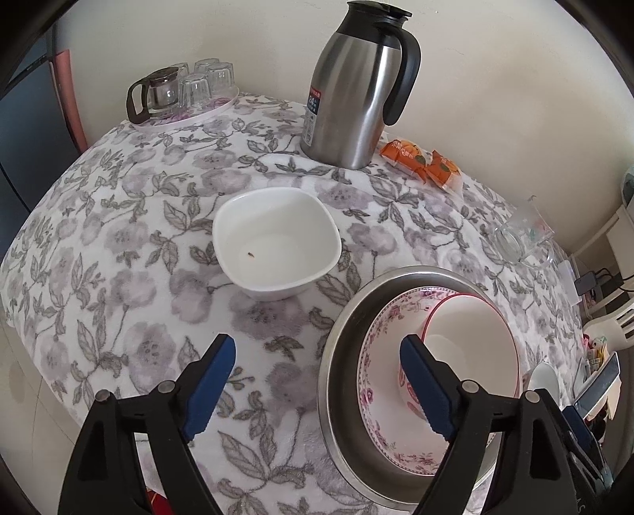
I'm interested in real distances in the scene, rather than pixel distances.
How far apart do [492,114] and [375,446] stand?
0.61 m

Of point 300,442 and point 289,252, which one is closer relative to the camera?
point 300,442

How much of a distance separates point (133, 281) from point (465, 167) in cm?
67.8

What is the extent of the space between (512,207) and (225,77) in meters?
0.73

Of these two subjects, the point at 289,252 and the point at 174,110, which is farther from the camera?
the point at 174,110

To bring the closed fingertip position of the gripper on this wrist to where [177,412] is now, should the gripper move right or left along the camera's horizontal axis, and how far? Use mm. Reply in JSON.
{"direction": "left", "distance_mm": 44}

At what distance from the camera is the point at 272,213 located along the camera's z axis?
0.25 m

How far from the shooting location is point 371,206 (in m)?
0.32

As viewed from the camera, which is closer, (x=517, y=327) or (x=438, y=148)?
(x=517, y=327)

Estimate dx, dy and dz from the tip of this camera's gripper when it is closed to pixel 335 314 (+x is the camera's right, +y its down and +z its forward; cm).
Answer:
(2.0, 0.8, 11.6)

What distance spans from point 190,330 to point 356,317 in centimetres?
16.0

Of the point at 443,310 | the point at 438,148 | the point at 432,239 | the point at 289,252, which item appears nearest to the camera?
the point at 443,310

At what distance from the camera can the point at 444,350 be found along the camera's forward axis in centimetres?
21.2

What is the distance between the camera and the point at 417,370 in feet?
0.29

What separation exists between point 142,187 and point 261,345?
281 mm

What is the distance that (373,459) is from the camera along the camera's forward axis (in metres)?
0.14

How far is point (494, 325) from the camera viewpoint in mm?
173

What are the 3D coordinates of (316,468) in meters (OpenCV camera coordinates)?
(0.000, 0.180, 0.170)

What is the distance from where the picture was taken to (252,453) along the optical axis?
16.9cm

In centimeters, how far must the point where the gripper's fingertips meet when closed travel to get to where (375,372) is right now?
9.5

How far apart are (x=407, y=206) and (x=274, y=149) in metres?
0.23

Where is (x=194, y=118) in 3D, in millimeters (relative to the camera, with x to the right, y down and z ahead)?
(-240, -305, 365)

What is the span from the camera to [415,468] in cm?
13.2

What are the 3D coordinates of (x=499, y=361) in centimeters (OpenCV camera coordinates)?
(16.8, 8.2, 16.5)

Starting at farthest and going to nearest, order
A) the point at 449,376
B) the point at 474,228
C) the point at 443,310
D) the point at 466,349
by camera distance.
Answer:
the point at 474,228
the point at 466,349
the point at 443,310
the point at 449,376

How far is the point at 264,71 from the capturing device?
42.7cm

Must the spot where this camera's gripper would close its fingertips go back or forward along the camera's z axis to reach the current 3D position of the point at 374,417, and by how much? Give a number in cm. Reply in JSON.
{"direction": "forward", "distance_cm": 3.5}
